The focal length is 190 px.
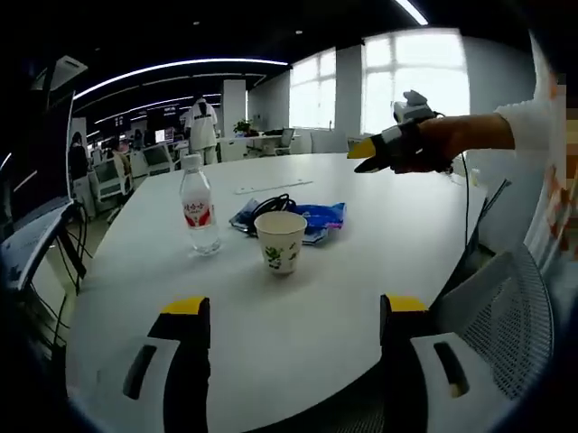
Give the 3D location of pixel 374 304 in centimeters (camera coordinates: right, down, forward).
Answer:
(11.1, 12.6, 22.9)

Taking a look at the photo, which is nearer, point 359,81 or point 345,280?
point 345,280

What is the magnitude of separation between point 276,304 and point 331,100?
3.948 metres

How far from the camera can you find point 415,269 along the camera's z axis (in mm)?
286

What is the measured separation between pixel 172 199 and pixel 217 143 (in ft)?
9.091

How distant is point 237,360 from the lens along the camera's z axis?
0.510 ft

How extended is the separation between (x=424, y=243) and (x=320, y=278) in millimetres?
269

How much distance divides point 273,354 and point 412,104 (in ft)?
1.390

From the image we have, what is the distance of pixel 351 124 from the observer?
2.945 metres

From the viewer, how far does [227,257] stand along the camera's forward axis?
0.316m

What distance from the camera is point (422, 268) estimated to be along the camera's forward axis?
28.5 centimetres

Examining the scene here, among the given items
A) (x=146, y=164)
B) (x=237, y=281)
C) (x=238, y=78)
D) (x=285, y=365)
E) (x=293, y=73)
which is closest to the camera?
(x=285, y=365)

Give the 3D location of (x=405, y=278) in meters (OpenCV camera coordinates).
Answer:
(0.186, 0.107, 0.269)

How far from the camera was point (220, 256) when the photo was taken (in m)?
0.318

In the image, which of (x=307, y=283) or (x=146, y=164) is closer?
(x=307, y=283)

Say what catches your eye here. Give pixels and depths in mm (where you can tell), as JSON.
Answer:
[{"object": "standing person", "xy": [200, 122], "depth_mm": 2229}, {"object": "grey mesh chair", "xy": [506, 316]}, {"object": "coiled black cable", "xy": [269, 202]}, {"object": "paper cup", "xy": [280, 241], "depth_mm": 250}, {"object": "white round table", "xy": [388, 234], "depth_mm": 391}, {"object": "blue packet", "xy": [318, 217], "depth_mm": 395}]

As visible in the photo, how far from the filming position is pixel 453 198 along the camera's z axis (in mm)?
656

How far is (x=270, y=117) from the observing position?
5439mm
